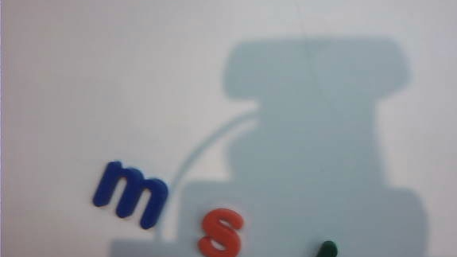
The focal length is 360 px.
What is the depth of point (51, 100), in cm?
18.6
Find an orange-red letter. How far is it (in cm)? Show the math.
Pixel: (223, 234)
Edges: (205, 232), (238, 236)
Span in pixels = √((238 - 205)² + (236 - 232)²) = 33 px
Actual span ≈ 1.6 cm
Distance = focal length · actual span / span in pixels = 360 · 1.6 / 33 = 17.5 cm
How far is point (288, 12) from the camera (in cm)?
17.1
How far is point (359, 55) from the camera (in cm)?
16.6
